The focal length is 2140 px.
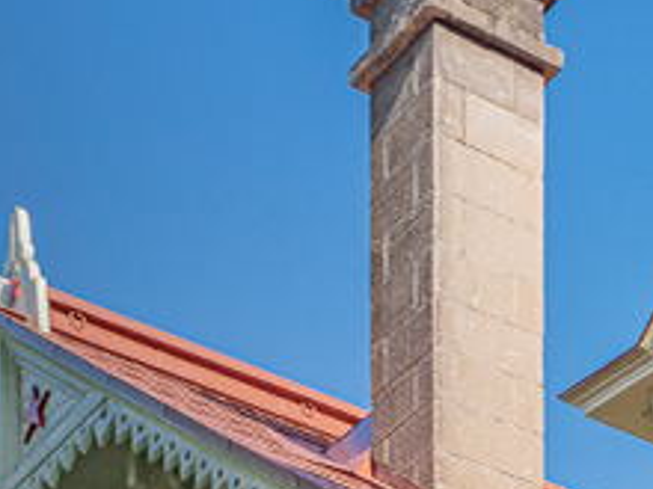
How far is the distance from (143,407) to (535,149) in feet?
9.68

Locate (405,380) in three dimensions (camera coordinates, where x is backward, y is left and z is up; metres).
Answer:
(-12.17, -0.45, -0.78)

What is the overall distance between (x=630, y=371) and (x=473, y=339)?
8.52 metres

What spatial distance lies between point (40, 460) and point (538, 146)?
359cm

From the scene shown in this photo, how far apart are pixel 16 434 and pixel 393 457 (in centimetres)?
272

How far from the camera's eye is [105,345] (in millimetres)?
13498

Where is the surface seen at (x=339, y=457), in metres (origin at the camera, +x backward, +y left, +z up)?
(-12.57, -0.08, -1.26)

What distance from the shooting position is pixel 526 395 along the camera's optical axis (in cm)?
1236

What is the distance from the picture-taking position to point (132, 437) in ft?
40.3

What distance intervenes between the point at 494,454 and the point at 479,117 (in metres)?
2.15

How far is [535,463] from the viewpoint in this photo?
1226 centimetres

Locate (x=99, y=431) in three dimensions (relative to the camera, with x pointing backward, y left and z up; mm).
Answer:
(-12458, 1312, -1083)

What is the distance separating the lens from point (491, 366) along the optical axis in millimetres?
12228

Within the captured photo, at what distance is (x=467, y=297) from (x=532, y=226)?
0.81 metres

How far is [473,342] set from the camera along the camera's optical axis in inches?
480

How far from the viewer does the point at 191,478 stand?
12.2 m

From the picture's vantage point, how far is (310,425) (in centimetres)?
1347

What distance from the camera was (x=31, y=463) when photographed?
13120 millimetres
